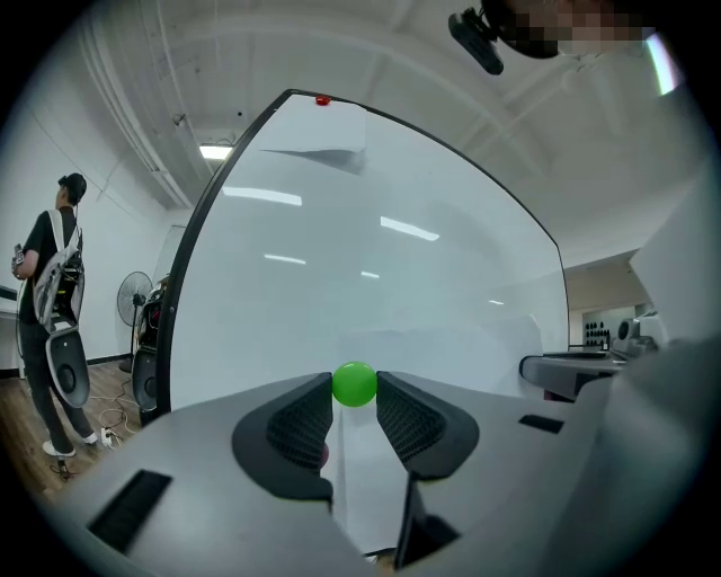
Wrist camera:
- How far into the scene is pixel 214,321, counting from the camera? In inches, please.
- 5.2 inches
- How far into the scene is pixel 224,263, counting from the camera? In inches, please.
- 5.6 inches
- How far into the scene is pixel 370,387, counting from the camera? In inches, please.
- 4.0 inches
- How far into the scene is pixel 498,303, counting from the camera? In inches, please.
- 10.0 inches
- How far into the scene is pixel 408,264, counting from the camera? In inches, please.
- 8.1 inches
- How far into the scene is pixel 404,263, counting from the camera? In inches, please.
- 8.0 inches
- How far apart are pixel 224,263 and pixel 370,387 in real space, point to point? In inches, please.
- 6.8 inches
